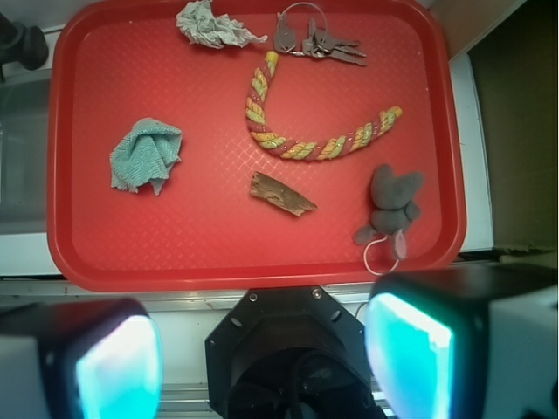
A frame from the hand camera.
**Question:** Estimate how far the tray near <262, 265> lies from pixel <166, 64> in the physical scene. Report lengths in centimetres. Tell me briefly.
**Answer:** Pixel <166, 64> and the tray near <262, 265> sit about 22.1 cm from each other.

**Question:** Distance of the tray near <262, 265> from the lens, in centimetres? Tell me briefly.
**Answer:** The tray near <262, 265> appears at a camera distance of 27.2 cm.

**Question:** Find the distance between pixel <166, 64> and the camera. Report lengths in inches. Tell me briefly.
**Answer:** Pixel <166, 64> has a depth from the camera of 11.1 in.

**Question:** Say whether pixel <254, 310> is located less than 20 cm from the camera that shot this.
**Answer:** Nope.

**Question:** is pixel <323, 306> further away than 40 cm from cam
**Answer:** Nope.

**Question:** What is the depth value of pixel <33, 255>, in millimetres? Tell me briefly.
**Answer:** The distance from the camera to pixel <33, 255> is 273 mm.

